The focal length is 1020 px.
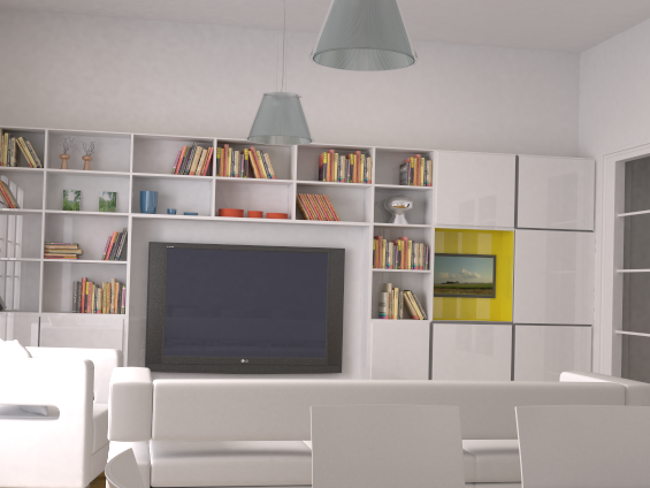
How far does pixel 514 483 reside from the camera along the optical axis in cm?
479

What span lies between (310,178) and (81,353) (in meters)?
2.93

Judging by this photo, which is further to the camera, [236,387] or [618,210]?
[618,210]

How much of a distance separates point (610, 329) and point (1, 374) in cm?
512

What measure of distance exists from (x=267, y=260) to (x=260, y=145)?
3.24 ft

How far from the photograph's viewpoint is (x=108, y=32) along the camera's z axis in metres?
8.64

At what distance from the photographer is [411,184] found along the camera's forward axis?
8751mm

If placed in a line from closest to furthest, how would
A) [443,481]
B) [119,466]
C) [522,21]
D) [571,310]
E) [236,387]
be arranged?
[119,466], [443,481], [236,387], [522,21], [571,310]

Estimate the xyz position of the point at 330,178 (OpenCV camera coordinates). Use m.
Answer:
(0.05, -0.55, 8.65)

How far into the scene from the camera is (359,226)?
8697 mm

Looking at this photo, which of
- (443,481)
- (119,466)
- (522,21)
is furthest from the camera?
(522,21)

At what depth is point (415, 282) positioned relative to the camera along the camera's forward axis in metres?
8.97

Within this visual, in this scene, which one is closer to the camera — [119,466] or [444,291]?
[119,466]

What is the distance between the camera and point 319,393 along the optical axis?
4615 mm

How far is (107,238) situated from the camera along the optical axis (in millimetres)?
8499

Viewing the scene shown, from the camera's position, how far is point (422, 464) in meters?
3.12

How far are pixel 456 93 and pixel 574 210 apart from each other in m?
1.48

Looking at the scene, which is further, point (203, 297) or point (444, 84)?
point (444, 84)

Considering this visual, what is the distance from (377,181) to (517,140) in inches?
54.8

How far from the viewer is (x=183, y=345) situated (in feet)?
27.9

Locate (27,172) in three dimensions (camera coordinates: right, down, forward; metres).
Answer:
(-2.40, -0.58, 8.29)

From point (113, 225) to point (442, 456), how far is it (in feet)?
19.1

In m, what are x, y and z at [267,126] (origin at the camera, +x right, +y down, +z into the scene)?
(-0.37, -0.77, 6.64)
